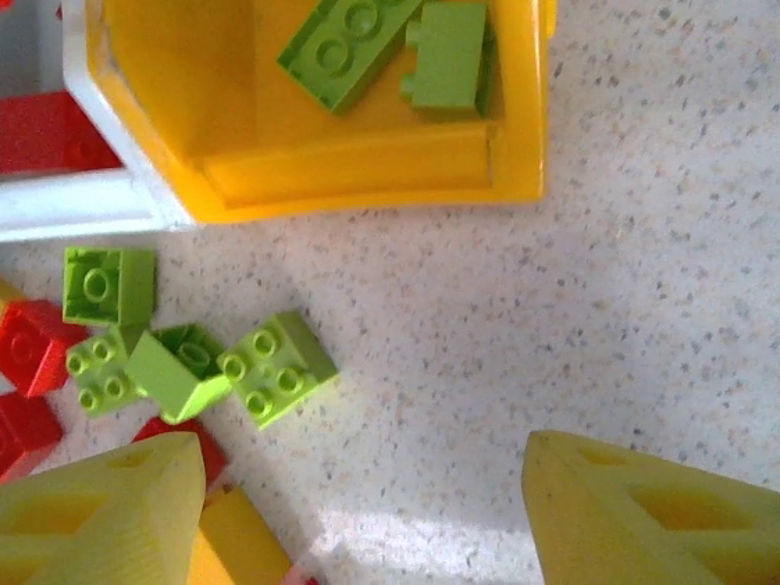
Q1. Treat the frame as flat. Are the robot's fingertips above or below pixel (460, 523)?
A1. above

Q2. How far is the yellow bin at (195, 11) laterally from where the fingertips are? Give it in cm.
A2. left: 5.6 cm

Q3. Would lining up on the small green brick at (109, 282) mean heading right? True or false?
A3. false

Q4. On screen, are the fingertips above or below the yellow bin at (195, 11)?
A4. below

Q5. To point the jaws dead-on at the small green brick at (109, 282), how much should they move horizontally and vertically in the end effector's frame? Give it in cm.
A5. left: 10.2 cm and down: 3.6 cm

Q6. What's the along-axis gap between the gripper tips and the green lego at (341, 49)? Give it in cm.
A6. approx. 14.2 cm

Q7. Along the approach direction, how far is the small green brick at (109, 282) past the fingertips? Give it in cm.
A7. approx. 12.6 cm

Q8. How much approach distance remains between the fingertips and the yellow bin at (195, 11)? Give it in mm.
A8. approx. 132 mm

